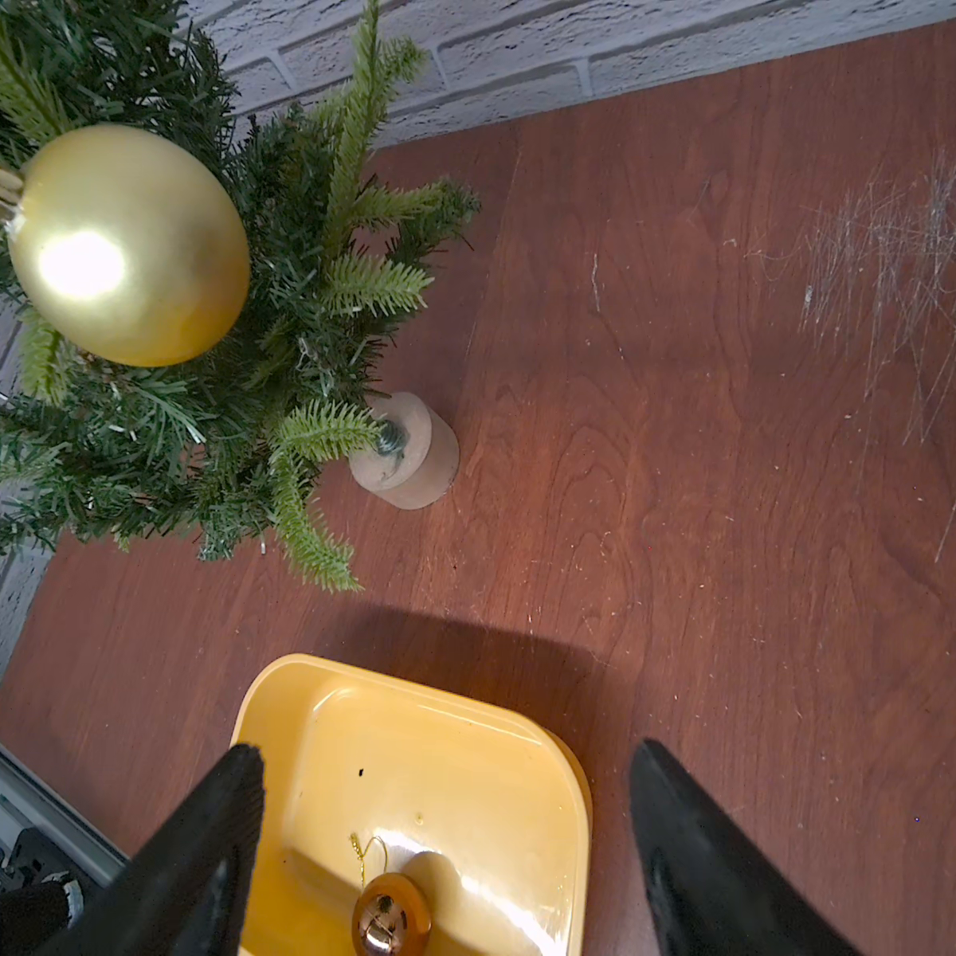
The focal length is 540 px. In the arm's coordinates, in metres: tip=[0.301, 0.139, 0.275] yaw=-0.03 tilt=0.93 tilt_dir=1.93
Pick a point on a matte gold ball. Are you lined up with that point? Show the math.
Matte gold ball: pixel (131, 250)
Going straight down, the gripper lands at: (655, 722)
Gap right in the image: about -0.067 m
Gap up in the image: about 0.104 m
Image right, in the arm's axes = (cos(yaw), sin(yaw)) = (cos(-0.03), sin(-0.03)) = (1.000, -0.030)
Image up, in the arm's axes = (-sin(yaw), cos(yaw)) = (0.030, 1.000)
Move = gap right * image right + gap up * image up = -0.067 * (1.000, -0.030) + 0.104 * (0.030, 1.000) = (-0.064, 0.106) m
Goal = tip + move = (0.301, 0.139) + (-0.064, 0.106) = (0.237, 0.245) m
Distance to move = sqrt((-0.064)^2 + 0.106^2) = 0.124 m
Lined up (within 0.02 m)? 0.124 >= 0.02, so no
